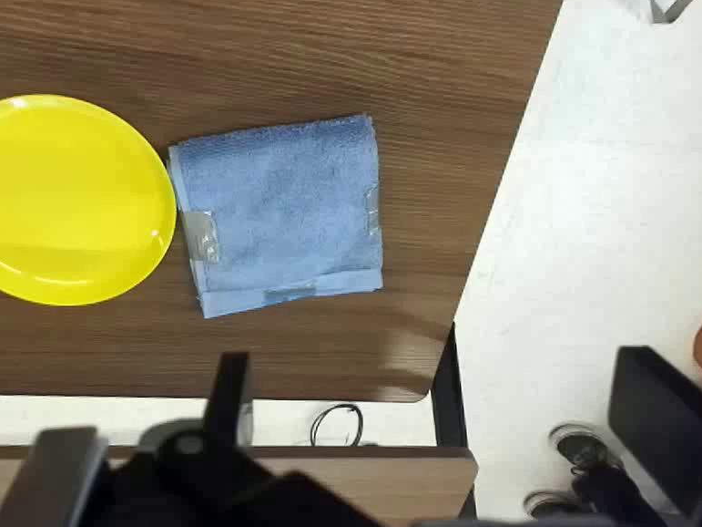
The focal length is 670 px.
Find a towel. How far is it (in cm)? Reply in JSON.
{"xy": [277, 190], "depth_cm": 55.1}
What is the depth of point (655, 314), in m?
1.607
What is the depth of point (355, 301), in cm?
64.7
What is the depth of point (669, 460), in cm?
13.6
